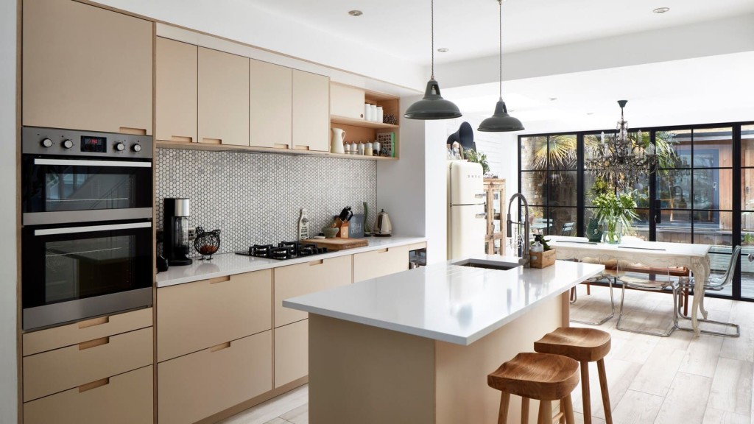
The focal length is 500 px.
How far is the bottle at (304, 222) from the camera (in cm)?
442.2
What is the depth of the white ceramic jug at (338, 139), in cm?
436.3
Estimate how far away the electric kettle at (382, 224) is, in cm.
503.1
